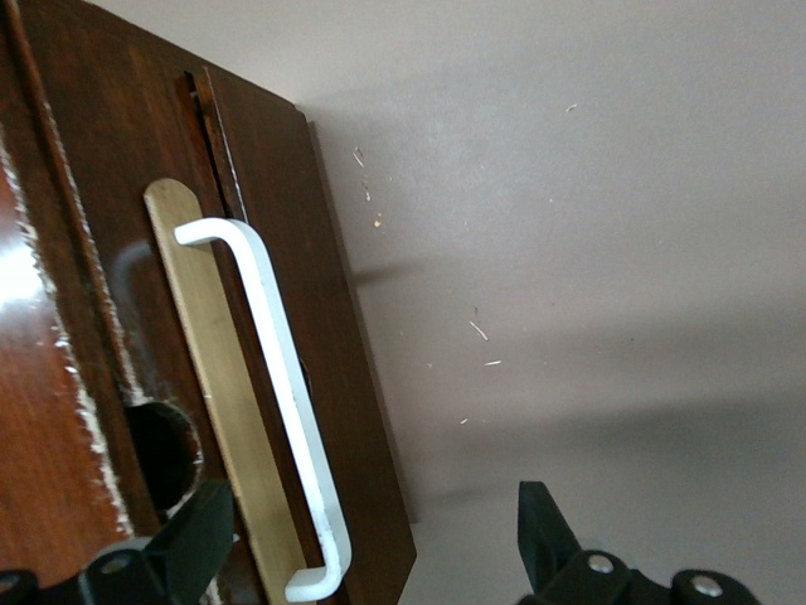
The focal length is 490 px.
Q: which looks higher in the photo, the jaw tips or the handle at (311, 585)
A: the jaw tips
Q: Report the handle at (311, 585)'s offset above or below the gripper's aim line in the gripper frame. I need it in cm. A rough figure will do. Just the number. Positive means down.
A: 6
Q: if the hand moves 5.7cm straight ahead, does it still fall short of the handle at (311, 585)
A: no
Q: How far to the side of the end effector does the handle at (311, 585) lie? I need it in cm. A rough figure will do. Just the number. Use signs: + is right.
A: -3
